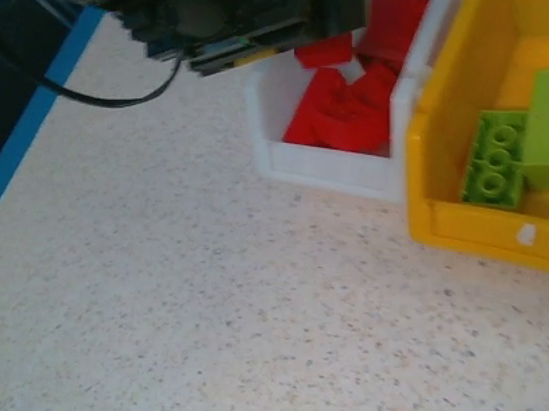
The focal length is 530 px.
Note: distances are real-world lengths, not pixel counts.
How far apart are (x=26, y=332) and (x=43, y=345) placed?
0.03 m

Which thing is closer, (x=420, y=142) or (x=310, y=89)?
(x=420, y=142)

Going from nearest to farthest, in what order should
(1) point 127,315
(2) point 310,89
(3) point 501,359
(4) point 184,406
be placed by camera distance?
(3) point 501,359 → (4) point 184,406 → (2) point 310,89 → (1) point 127,315

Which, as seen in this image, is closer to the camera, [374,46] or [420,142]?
[420,142]

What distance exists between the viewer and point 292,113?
0.39 meters

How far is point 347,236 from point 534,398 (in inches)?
6.03

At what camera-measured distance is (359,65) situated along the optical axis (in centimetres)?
37.9

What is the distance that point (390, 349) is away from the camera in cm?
30.8

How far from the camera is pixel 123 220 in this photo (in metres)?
0.49

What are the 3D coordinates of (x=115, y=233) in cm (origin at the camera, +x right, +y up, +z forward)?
(-14.4, -2.6, 48.5)

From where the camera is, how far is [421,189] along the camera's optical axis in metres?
0.29

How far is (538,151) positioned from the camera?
283 millimetres

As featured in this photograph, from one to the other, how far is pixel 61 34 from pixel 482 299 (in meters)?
0.66

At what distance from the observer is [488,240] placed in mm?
274

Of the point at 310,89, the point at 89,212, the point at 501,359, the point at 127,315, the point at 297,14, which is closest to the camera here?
the point at 297,14

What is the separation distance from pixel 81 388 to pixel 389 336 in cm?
25.8

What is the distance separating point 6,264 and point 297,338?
1.181 feet

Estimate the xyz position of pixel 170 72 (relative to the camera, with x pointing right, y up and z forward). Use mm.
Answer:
(-106, 136, 557)

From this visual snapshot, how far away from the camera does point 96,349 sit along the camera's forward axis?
431mm

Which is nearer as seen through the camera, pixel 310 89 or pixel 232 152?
pixel 310 89

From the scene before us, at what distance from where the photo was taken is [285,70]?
378 millimetres

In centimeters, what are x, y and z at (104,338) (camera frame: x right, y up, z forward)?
(-13.9, -11.0, 43.1)

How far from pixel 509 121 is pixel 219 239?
0.736 ft
